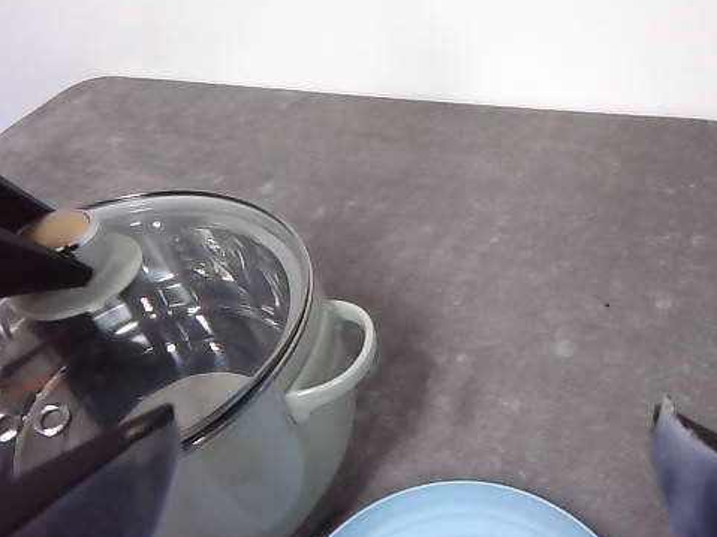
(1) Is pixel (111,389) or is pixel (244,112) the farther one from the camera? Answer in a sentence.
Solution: Pixel (244,112), it's more distant.
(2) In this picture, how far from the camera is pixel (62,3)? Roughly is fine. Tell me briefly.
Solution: 96 cm or so.
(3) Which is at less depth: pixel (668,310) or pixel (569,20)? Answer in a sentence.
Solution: Pixel (668,310) is closer.
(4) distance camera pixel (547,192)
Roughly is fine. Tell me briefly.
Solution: Depth: 63 cm.
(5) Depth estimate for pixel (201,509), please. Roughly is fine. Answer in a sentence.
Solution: It's roughly 34 cm from the lens.
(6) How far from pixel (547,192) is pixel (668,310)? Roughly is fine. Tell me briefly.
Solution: Approximately 18 cm.
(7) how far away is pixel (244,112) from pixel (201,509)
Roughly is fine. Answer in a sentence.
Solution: It comes to 62 cm.
